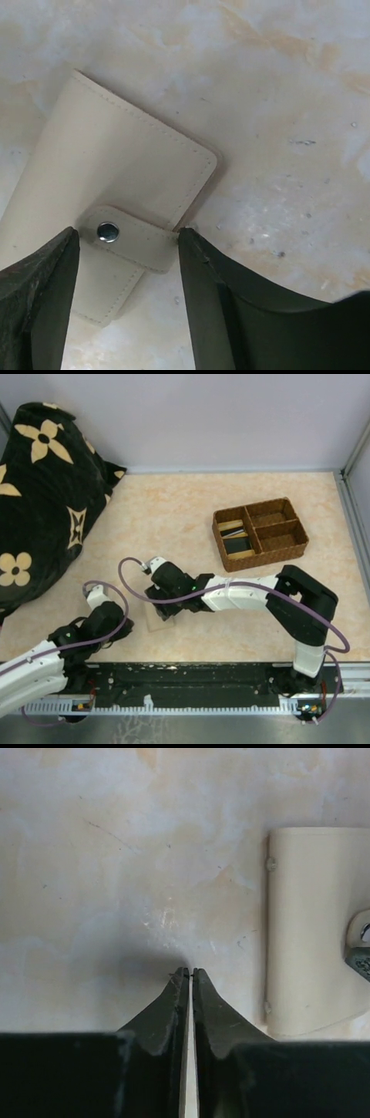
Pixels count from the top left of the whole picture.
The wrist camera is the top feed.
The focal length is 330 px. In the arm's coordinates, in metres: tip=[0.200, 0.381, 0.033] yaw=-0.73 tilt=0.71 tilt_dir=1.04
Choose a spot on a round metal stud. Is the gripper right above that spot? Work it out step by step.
Round metal stud: pixel (106, 229)
Going straight down, the gripper lands at: (133, 228)
Error right in the picture ~ -0.012 m
Error up in the picture ~ -0.001 m
Picture right, in the arm's axes = (cos(yaw), sin(yaw)) = (cos(-0.73), sin(-0.73)) = (0.745, -0.667)
Picture up, in the arm's axes = (-sin(yaw), cos(yaw)) = (0.667, 0.745)
Move = error right * picture right + error up * picture up = -0.012 * (0.745, -0.667) + (-0.001) * (0.667, 0.745) = (-0.010, 0.007) m
Goal = tip + move = (0.200, 0.381) + (-0.010, 0.007) = (0.190, 0.388) m
Distance to move = sqrt((-0.010)**2 + 0.007**2) = 0.012 m
Lined up (within 0.02 m)? 0.012 < 0.02, so yes
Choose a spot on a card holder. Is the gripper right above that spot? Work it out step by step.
Card holder: pixel (112, 165)
Going straight down, the gripper lands at: (133, 228)
Error right in the picture ~ -0.009 m
Error up in the picture ~ 0.030 m
Picture right, in the arm's axes = (cos(yaw), sin(yaw)) = (cos(-0.73), sin(-0.73)) = (0.745, -0.667)
Picture up, in the arm's axes = (-sin(yaw), cos(yaw)) = (0.667, 0.745)
Move = error right * picture right + error up * picture up = -0.009 * (0.745, -0.667) + 0.030 * (0.667, 0.745) = (0.013, 0.028) m
Goal = tip + move = (0.200, 0.381) + (0.013, 0.028) = (0.213, 0.409) m
Distance to move = sqrt(0.013**2 + 0.028**2) = 0.031 m
Lined up (within 0.02 m)? 0.031 >= 0.02, so no
